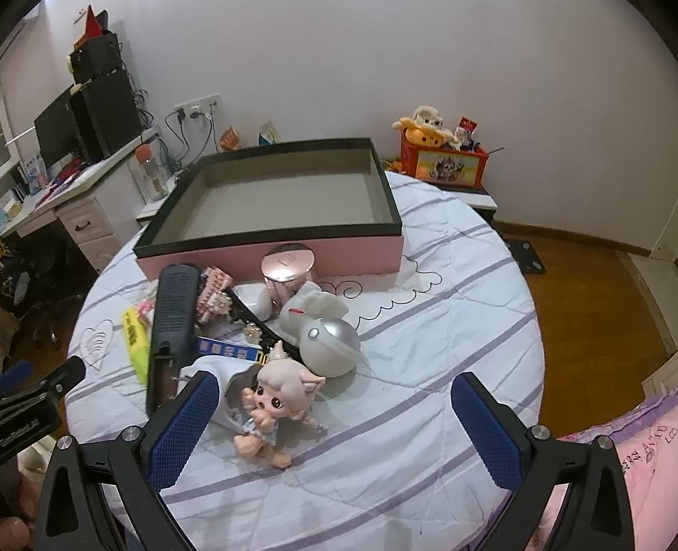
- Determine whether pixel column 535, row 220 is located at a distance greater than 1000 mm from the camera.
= Yes
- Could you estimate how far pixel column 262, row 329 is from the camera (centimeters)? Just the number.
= 19.6
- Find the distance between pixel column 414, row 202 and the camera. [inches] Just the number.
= 14.1
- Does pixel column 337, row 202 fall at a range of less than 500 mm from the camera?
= Yes
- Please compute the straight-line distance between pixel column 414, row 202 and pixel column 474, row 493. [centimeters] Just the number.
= 33.5
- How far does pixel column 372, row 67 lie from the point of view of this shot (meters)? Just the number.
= 0.892
